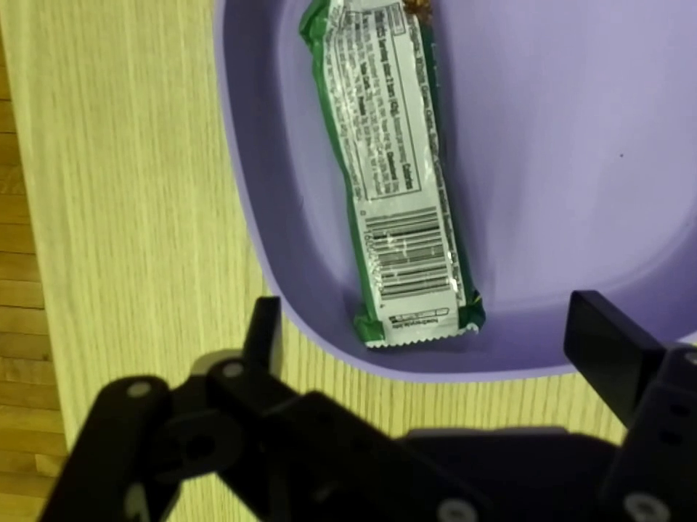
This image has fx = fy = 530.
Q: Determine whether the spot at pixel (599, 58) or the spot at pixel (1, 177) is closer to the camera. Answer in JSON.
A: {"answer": "spot at pixel (599, 58)"}
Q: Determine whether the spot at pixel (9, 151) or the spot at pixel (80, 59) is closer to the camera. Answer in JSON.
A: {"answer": "spot at pixel (80, 59)"}
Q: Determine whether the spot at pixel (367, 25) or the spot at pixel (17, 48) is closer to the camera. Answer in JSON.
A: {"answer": "spot at pixel (367, 25)"}
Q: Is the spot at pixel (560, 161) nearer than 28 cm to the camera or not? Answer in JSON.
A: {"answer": true}
